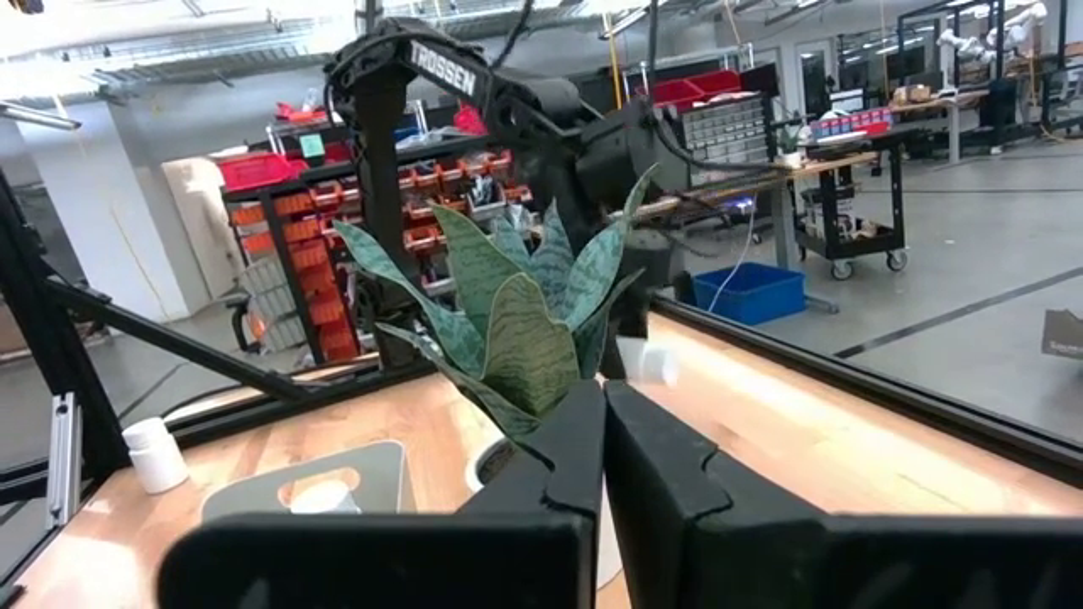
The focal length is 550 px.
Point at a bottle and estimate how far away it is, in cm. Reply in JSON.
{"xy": [156, 455], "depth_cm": 56.3}
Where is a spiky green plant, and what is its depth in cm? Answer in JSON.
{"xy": [520, 340], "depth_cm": 25.9}
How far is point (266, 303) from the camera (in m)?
2.580
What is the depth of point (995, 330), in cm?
225.8
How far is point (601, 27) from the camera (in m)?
4.673
